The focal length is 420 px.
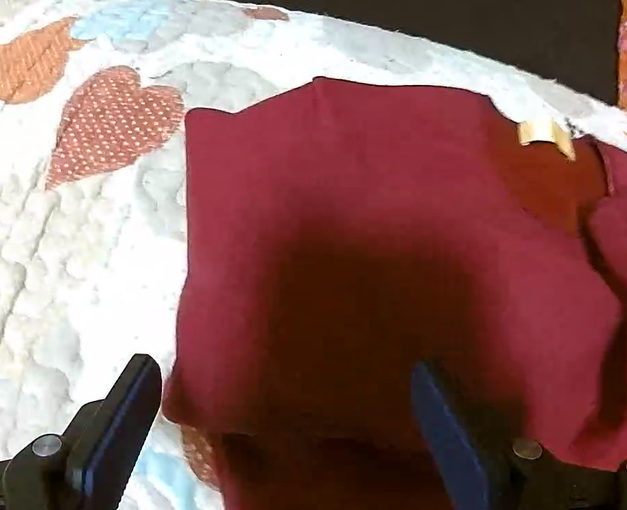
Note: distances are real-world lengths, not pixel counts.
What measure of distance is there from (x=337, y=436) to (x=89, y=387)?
10.8cm

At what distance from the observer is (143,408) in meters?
0.10

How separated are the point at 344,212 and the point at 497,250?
0.08 meters

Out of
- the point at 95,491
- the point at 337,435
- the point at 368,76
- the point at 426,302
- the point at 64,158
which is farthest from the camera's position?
the point at 368,76

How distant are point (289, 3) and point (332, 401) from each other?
341 mm

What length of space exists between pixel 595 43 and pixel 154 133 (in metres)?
0.39

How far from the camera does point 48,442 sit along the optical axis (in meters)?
0.07

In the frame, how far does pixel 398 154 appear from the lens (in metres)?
0.22

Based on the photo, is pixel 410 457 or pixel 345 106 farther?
pixel 345 106

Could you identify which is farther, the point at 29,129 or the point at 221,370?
the point at 29,129

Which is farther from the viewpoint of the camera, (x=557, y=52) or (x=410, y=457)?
(x=557, y=52)

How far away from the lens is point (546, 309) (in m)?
0.18

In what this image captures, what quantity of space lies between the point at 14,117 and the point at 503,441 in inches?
12.01

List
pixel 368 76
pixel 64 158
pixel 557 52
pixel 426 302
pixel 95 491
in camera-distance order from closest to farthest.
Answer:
pixel 95 491, pixel 426 302, pixel 64 158, pixel 368 76, pixel 557 52

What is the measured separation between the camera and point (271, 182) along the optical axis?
19.4 cm

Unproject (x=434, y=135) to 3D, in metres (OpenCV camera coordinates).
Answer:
(0.069, -0.068, 0.228)

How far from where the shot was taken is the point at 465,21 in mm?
320

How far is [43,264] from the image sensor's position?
0.18m

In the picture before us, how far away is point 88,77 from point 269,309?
0.21 metres

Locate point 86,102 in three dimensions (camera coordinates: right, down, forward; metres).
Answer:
(-0.143, -0.098, 0.230)

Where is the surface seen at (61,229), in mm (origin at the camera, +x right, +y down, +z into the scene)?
(-130, -14, 191)

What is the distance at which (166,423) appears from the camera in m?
0.16

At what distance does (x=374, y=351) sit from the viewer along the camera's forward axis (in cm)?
16.5
